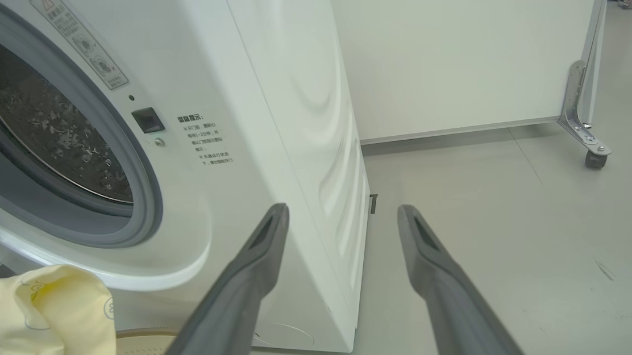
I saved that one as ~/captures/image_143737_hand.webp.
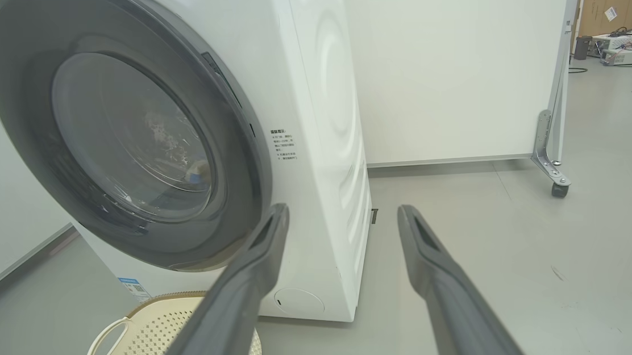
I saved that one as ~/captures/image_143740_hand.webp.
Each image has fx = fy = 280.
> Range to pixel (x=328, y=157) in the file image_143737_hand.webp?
404 mm
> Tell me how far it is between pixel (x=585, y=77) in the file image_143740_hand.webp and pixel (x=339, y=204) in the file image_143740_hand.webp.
2067 mm
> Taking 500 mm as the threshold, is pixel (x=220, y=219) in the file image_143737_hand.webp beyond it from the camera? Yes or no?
no
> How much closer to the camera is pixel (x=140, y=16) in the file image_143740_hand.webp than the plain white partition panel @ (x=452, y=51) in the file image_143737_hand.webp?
353 mm
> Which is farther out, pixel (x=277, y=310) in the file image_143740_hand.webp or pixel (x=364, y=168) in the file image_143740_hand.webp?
pixel (x=364, y=168) in the file image_143740_hand.webp
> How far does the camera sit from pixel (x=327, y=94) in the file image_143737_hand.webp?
428 mm
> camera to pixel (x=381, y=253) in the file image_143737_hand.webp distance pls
599 mm
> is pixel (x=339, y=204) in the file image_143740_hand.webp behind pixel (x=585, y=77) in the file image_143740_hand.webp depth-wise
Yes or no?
no
